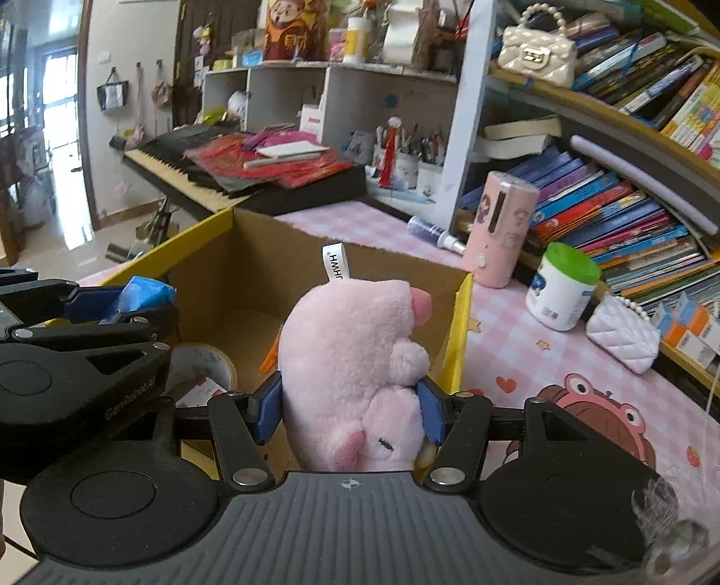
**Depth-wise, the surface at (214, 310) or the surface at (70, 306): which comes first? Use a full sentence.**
Of the surface at (214, 310) and the surface at (70, 306), the lower depth value goes to the surface at (70, 306).

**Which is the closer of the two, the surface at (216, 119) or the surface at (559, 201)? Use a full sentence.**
Of the surface at (216, 119) and the surface at (559, 201), the camera is closer to the surface at (559, 201).

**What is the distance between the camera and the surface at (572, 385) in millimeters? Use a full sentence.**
The z-distance from the camera to the surface at (572, 385) is 335 mm.

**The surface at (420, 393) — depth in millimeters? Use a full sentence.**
The photo places the surface at (420, 393) at a depth of 124 mm.

